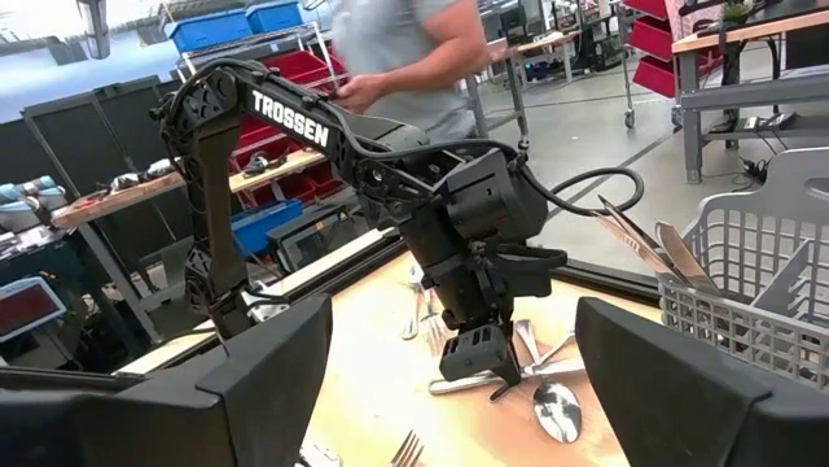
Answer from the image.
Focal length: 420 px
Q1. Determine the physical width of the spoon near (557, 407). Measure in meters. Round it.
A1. Approximately 0.04 m.

